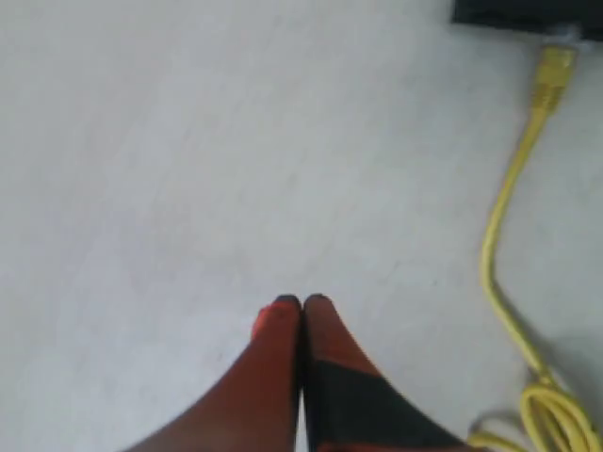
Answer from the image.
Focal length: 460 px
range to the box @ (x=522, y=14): 17.9 cm
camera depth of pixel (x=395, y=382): 21.4 cm
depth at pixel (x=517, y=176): 19.5 cm
